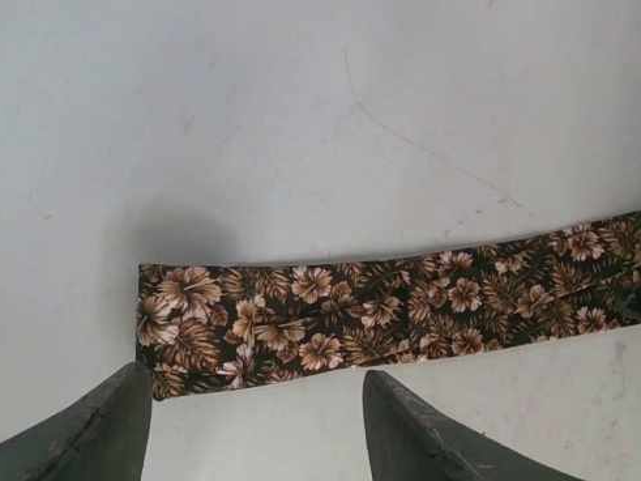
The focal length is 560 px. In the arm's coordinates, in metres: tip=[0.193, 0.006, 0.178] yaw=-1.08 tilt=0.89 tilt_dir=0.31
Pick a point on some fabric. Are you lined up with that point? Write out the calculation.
Fabric: at (247, 326)
Where the gripper would land, going straight down: (198, 348)
Gap right in the image: about 0.025 m
Gap up in the image: about 0.011 m
Image right, in the arm's axes = (cos(yaw), sin(yaw)) = (cos(-1.08), sin(-1.08)) = (0.471, -0.882)
Image up, in the arm's axes = (-sin(yaw), cos(yaw)) = (0.882, 0.471)
Move = gap right * image right + gap up * image up = 0.025 * (0.471, -0.882) + 0.011 * (0.882, 0.471) = (0.021, -0.017) m
New position = tip + move = (0.193, 0.006) + (0.021, -0.017) = (0.214, -0.011) m
Length of the move = sqrt(0.021^2 + (-0.017)^2) = 0.027 m
Lined up (within 0.02 m)? 0.027 >= 0.02, so no
